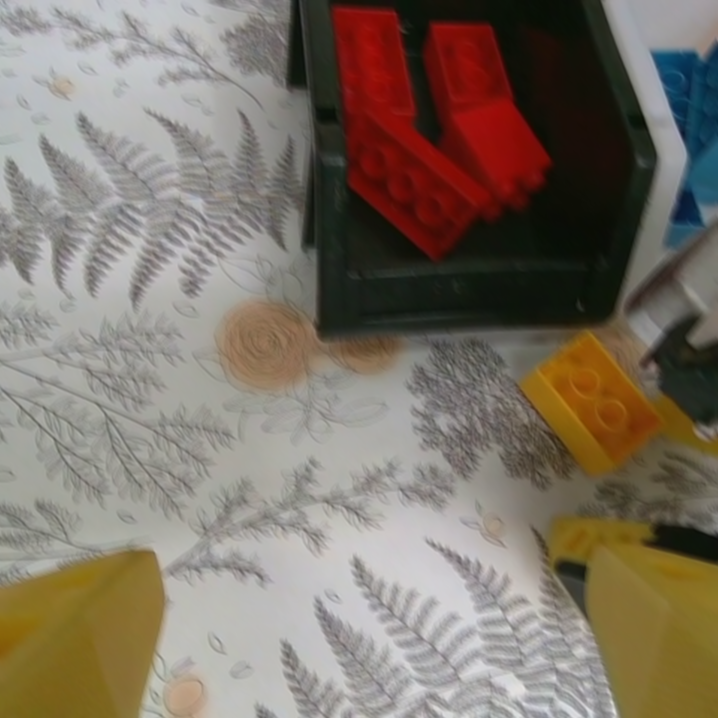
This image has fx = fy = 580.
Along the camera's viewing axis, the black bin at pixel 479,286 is 21.9 cm out.
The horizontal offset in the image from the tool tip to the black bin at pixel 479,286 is 4.1 cm right.
